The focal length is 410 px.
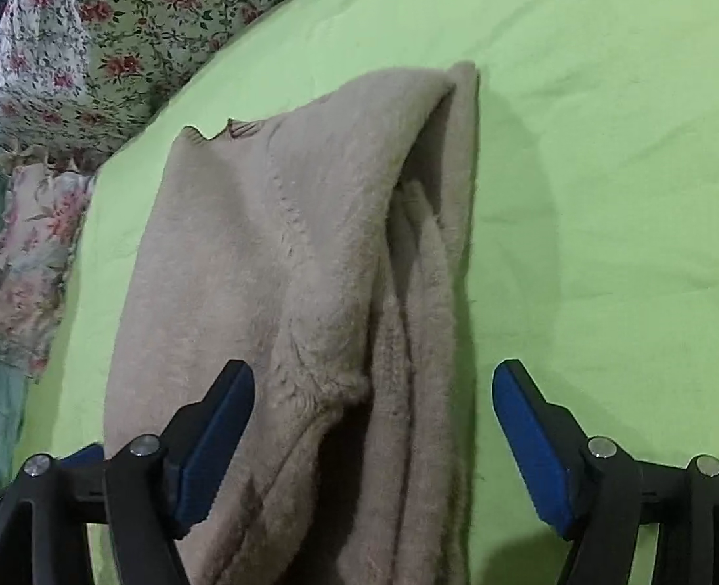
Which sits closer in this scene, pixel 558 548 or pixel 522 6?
pixel 558 548

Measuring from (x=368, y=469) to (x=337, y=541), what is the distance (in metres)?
0.030

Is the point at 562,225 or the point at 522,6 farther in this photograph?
the point at 522,6

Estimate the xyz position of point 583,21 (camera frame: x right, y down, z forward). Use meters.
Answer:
(0.108, -0.129, 0.142)

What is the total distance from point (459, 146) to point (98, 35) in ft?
1.596

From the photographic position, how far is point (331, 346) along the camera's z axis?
0.124 m

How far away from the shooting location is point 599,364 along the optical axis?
109 millimetres

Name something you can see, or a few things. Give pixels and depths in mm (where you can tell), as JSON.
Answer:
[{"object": "garment", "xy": [283, 286]}, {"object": "green sheet", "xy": [671, 154], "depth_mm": 106}]

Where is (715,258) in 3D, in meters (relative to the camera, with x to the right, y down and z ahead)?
(0.110, -0.008, 0.089)

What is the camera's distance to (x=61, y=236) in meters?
0.582

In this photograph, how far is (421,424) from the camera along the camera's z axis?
0.125 meters

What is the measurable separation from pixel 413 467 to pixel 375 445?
0.014m

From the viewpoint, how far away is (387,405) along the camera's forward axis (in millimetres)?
124

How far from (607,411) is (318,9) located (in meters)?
0.374

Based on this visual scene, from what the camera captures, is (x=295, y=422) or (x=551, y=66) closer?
(x=295, y=422)

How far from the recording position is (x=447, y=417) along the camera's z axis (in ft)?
0.412

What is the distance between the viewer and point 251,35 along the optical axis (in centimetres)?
36.5

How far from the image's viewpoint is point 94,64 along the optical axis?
1.271 feet
